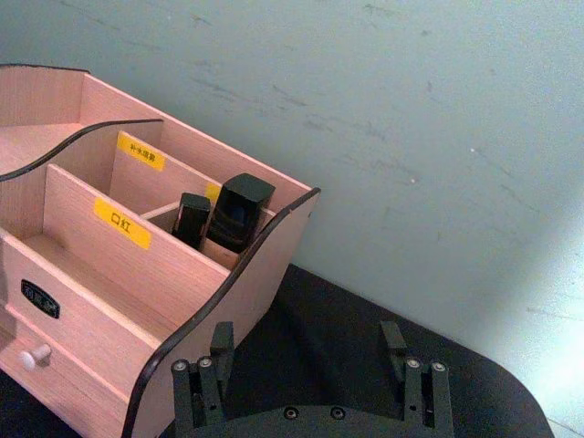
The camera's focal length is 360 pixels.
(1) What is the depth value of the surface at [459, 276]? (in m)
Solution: 0.402 m.
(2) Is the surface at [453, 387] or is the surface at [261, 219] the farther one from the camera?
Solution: Looks like the surface at [453, 387].
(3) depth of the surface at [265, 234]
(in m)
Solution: 0.221 m, roughly.
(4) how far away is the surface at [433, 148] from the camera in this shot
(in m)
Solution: 0.362 m from the camera.
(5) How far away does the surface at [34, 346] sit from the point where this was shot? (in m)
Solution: 0.225 m or so.
